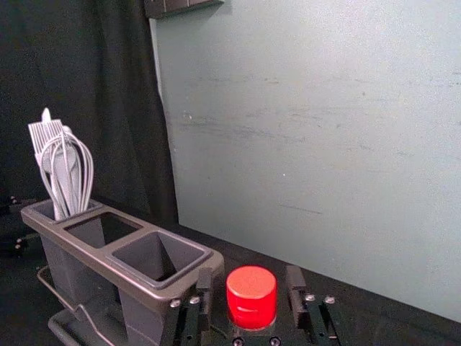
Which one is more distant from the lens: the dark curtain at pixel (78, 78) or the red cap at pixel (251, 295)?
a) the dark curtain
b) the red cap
a)
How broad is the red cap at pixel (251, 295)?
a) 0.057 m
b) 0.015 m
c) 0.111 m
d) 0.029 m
d)
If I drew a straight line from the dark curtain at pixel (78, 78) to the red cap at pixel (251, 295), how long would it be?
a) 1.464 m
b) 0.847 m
b)
